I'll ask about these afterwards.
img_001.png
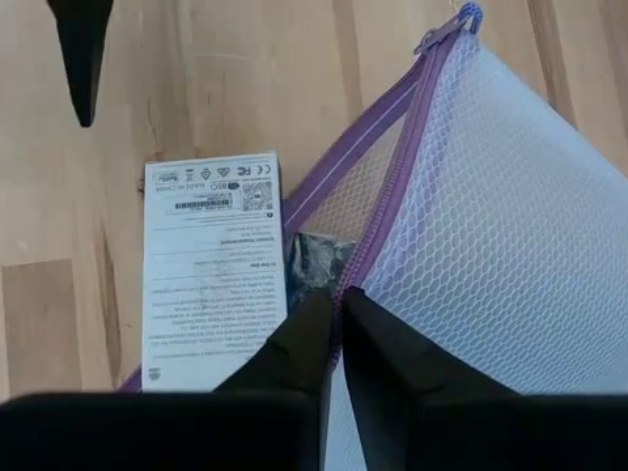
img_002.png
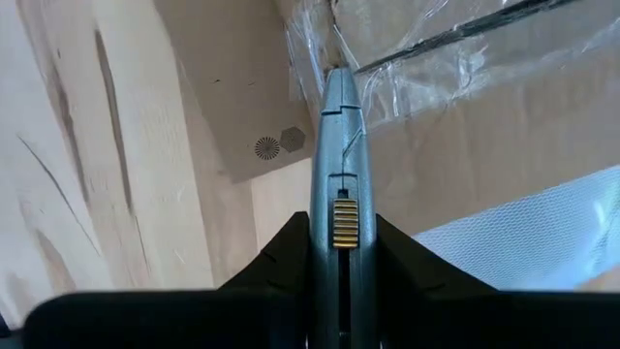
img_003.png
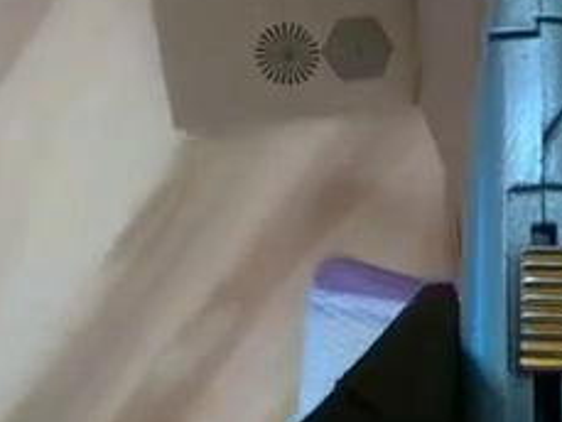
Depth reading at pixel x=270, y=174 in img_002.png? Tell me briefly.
That's 25.8cm.

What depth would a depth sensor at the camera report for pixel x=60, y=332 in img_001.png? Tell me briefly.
It's about 24.1cm away.

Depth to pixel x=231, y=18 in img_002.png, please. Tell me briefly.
Estimated at 20.8cm.

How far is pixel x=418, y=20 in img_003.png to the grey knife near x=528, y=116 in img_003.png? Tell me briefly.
Best guess: 16.4cm.

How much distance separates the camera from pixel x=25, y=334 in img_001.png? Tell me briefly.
Close to 24.0cm.

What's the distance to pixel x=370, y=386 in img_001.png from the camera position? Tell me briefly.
It's 7.7cm away.

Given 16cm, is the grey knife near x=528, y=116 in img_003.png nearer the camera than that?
yes

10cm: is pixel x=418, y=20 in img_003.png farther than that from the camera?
yes

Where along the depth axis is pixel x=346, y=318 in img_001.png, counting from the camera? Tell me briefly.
Pixel x=346, y=318 in img_001.png sits about 9.3cm away.

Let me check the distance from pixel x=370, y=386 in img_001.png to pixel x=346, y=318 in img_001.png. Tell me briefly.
It's about 1.8cm.

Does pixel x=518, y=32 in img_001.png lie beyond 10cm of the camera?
yes

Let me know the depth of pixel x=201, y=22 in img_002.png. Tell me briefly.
20.7cm from the camera.

